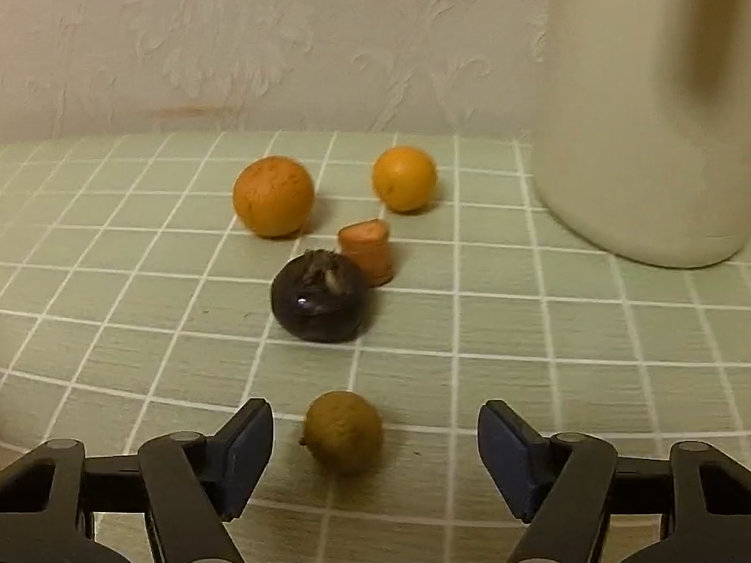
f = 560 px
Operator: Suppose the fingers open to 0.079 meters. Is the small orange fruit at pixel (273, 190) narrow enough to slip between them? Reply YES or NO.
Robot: YES
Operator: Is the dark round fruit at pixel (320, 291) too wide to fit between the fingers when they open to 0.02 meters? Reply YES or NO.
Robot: YES
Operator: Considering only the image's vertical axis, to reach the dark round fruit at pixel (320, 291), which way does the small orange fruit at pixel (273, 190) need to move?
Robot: down
